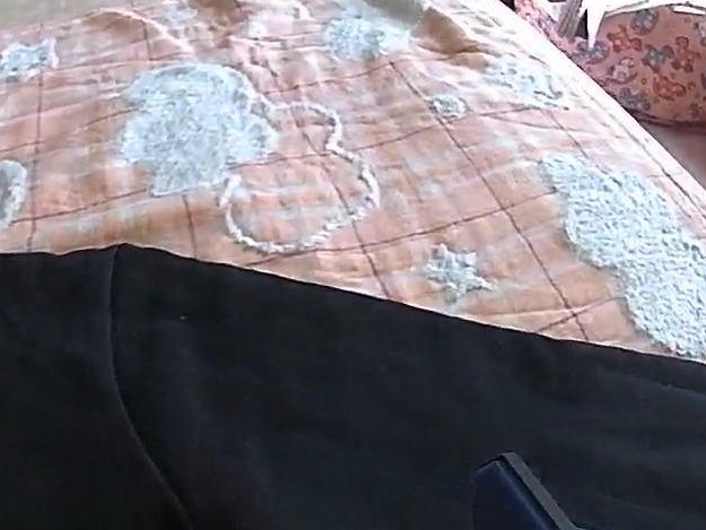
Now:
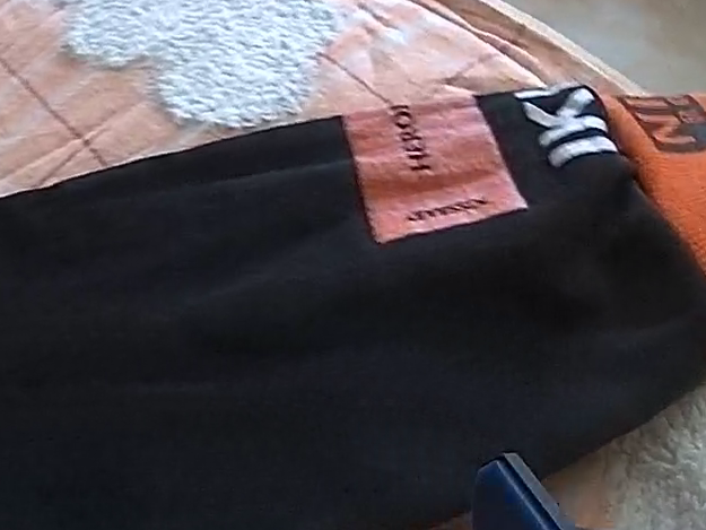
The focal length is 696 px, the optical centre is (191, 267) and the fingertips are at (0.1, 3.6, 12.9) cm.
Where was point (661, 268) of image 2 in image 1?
out of view
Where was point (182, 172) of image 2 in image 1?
[644, 369]
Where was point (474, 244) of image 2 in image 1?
out of view
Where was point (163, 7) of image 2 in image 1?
[625, 230]
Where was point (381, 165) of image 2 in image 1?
out of view
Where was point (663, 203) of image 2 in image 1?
out of view
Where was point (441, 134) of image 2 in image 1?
out of view
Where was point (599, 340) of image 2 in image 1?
out of view
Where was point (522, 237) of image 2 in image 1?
out of view
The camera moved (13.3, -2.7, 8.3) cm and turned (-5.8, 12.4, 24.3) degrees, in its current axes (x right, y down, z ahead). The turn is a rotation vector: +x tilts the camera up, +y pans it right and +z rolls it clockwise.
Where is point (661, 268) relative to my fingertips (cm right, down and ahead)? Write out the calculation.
In image 1: out of view, so can't triangulate
Depth by eye ≈ 13.8 cm
Right of the camera ≈ 11.2 cm
Down from the camera ≈ 0.0 cm
From the fingertips = (right, down, depth) - fingertips = (11.2, 0.0, 13.8) - (0.1, 3.6, 12.9) = (11.1, -3.6, 0.9) cm
Is that point where the fingertips would close? no
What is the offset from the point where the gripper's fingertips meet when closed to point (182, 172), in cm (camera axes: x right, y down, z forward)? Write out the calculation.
In image 1: (644, 369)
Lens distortion: too large to triangulate
Depth by eye ≈ 20.1 cm
Right of the camera = (x - centre x) × depth / focal length = (182 - 191) × 20.1 / 696 = -0.3 cm
Down from the camera = (y - centre y) × depth / focal length = (172 - 267) × 20.1 / 696 = -2.7 cm
From the fingertips = (right, down, depth) - fingertips = (-0.3, -2.7, 20.1) - (0.1, 3.6, 12.9) = (-0.4, -6.3, 7.2) cm
Is that point where the fingertips would close? no
